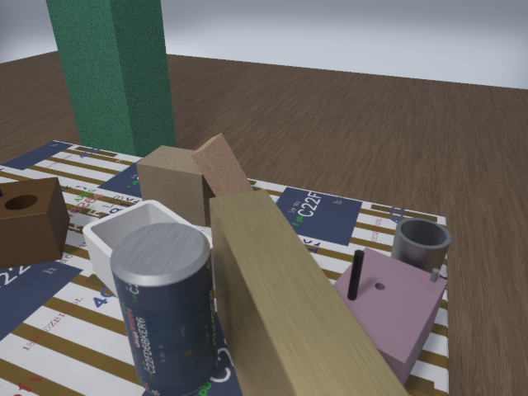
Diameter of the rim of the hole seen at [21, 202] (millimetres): 31
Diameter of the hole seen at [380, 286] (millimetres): 8
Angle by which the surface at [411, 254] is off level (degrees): 88
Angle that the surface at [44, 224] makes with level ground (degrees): 90
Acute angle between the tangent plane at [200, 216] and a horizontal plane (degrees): 90
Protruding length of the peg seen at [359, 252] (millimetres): 45
